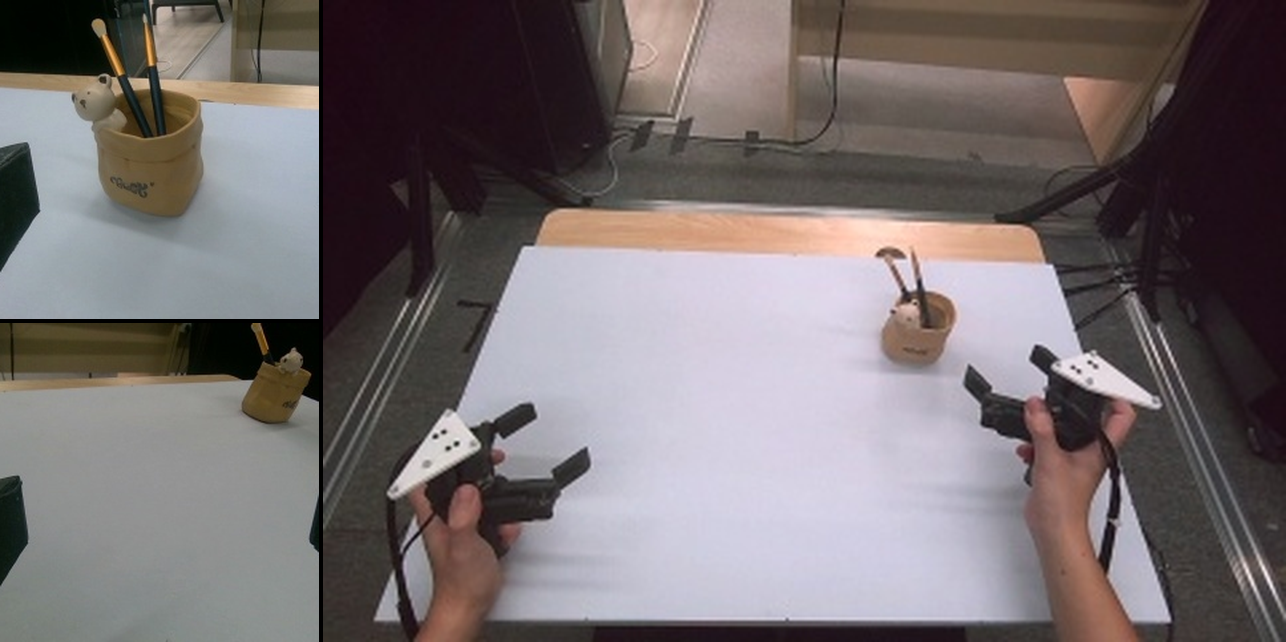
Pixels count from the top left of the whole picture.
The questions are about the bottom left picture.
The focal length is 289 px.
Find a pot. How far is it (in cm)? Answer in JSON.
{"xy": [274, 391], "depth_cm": 41.6}
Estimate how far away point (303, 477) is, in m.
0.315
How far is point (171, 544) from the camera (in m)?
0.201
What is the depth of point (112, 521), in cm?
20.9
